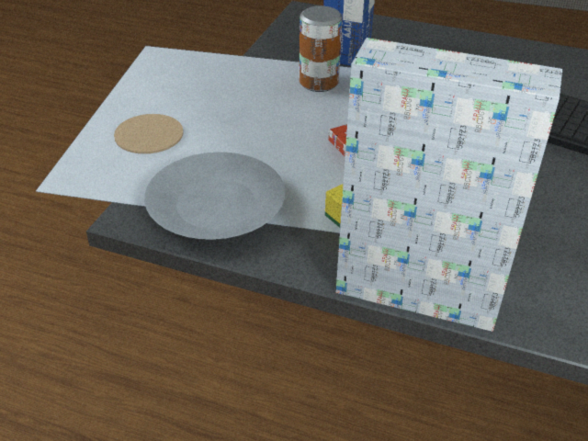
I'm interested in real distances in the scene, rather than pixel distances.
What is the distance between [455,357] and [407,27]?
2.959 ft

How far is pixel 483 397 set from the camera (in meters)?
1.79

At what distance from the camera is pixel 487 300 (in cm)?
77.9

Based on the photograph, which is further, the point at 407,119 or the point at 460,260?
the point at 460,260

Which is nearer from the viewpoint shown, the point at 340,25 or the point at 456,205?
the point at 456,205

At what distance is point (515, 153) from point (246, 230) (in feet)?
1.18

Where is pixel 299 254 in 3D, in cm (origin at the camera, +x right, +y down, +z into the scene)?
(0.6, 4.1, 89.7)

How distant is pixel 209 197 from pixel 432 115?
0.40 meters

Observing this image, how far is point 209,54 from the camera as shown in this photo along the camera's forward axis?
128.4 centimetres

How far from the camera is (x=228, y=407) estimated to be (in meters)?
1.76

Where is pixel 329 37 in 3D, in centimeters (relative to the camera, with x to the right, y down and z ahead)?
(5.5, -28.4, 112.6)

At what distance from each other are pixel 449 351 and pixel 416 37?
89.3 cm

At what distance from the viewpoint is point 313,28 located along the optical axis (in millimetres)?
1116

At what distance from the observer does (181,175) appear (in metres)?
0.99

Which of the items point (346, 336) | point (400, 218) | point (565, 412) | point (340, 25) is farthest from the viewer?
point (346, 336)

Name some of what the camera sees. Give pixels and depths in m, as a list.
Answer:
- can [320, 48]: 1.135 m
- box [439, 176]: 0.700 m

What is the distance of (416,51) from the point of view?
671 mm

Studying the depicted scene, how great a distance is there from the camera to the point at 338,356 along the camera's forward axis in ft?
6.17
